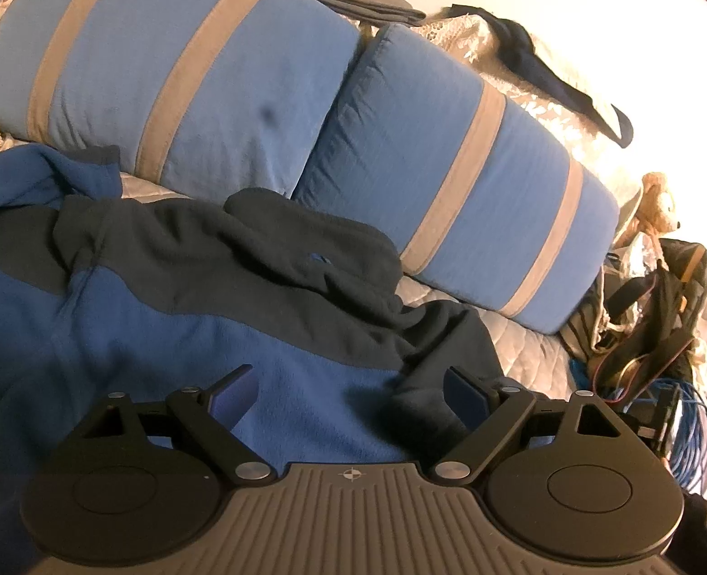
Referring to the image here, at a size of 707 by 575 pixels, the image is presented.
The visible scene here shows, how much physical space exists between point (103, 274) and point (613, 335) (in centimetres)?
71.7

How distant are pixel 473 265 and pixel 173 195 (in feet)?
1.296

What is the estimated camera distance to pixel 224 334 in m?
0.215

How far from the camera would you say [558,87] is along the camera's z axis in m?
0.408

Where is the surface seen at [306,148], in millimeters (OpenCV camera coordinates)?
(-55, -163, 372)

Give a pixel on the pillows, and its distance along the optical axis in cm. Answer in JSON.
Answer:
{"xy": [468, 195], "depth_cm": 40.7}

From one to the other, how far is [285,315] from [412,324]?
12.7 centimetres

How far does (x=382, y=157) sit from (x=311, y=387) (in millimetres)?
273

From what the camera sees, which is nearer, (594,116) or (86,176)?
(86,176)

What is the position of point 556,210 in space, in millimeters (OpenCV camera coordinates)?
(304, -116, 434)

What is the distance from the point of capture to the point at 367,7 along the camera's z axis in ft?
1.200

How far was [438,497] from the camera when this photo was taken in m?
0.052

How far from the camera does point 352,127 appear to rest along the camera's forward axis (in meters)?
0.364

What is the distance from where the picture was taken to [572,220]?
0.445 m

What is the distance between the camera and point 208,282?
0.810 ft

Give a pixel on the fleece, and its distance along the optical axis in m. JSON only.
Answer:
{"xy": [182, 335], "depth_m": 0.202}

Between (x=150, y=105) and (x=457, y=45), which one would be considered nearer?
(x=150, y=105)

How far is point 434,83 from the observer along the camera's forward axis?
35.5cm
